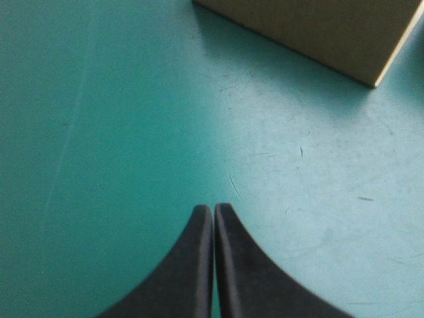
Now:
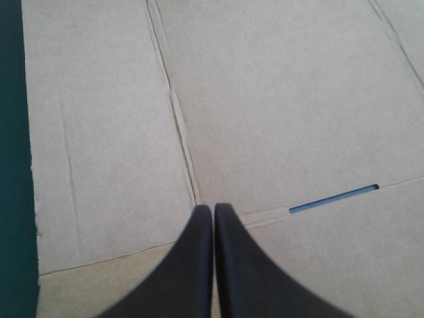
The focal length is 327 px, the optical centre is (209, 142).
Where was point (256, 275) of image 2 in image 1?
on the gripper
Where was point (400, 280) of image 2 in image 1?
out of view
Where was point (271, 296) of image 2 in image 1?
on the gripper
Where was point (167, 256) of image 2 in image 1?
on the gripper
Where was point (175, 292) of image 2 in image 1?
on the gripper
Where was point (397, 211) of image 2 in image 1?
out of view
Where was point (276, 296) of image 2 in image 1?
on the gripper
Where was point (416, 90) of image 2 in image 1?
out of view
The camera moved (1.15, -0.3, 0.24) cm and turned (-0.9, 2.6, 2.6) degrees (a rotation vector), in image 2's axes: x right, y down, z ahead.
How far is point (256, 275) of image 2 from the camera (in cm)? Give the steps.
Same point in image 1: it moves with the camera, so can't triangulate
Depth ≈ 7.3 cm
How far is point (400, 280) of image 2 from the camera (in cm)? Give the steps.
Same point in image 1: out of view, so can't triangulate
Depth ≈ 18.8 cm
